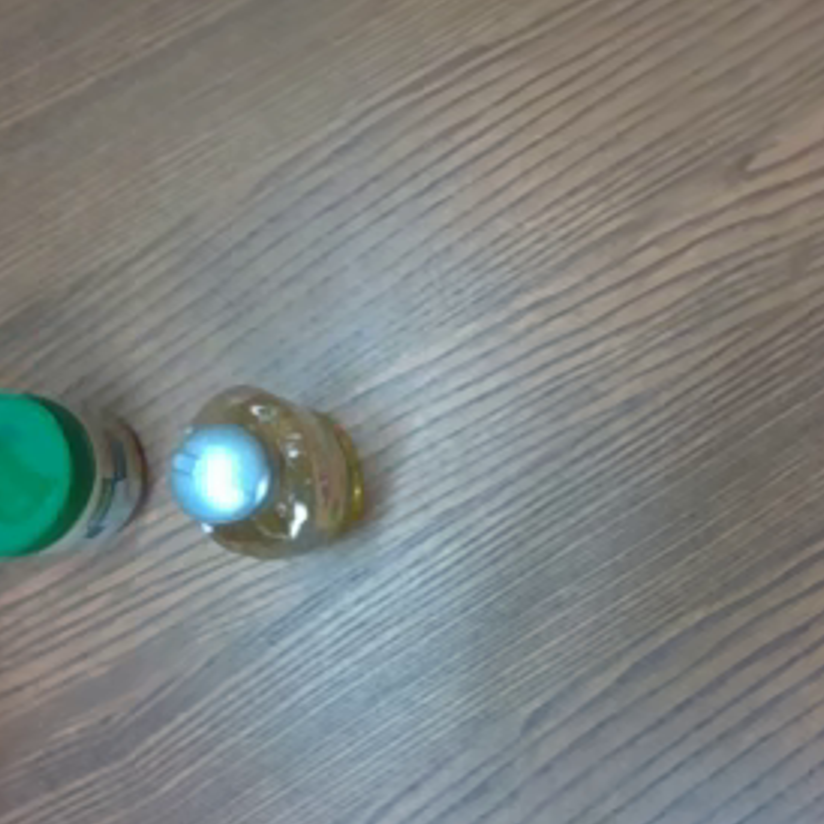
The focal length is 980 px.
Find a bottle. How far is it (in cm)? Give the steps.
Pixel: (266, 476)
Edges: (234, 551), (304, 411)
Apparent size = sqrt((304 - 234)^2 + (551 - 411)^2) = 157 px
Real size ≈ 6.1 cm
Distance from the camera = focal length * real size / apparent size = 980 * 6.1 / 157 = 38.1 cm
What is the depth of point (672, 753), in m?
0.421
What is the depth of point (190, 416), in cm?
46.9
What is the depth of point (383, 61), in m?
0.499
